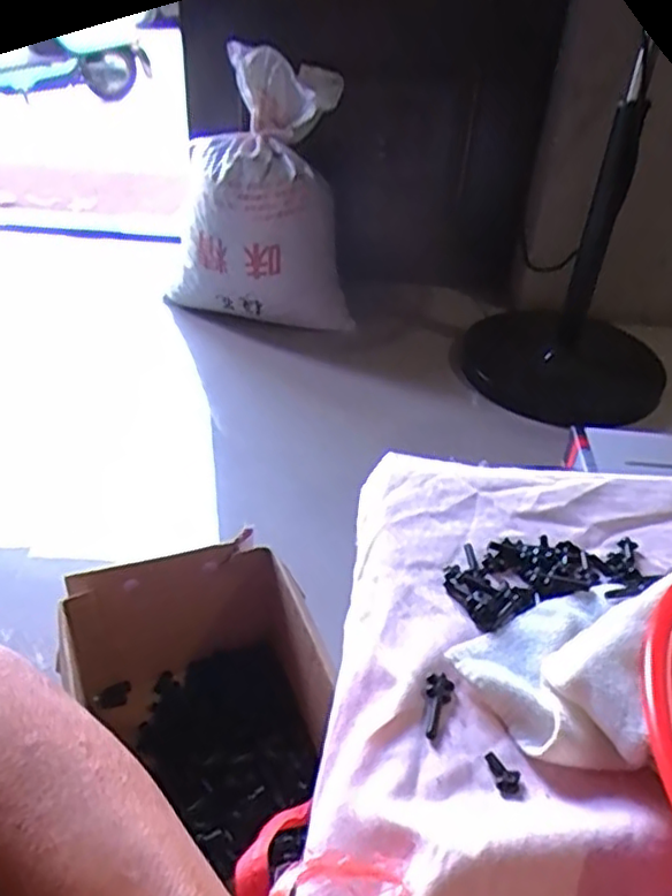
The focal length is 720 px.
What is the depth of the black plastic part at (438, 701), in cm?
30.7
